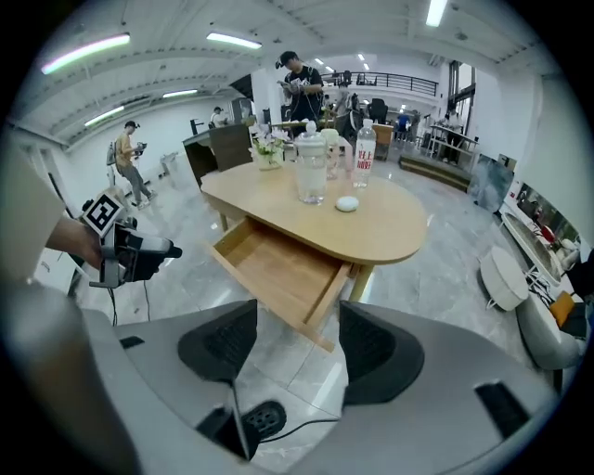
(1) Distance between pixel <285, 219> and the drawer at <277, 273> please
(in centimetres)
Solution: 14.1
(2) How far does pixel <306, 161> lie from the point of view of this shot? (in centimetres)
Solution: 32.0
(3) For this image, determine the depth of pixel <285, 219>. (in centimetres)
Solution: 34.3
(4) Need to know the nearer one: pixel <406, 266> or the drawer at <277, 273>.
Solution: drawer at <277, 273>
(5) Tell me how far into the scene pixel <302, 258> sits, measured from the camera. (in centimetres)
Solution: 38.4
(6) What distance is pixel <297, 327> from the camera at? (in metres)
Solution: 0.199
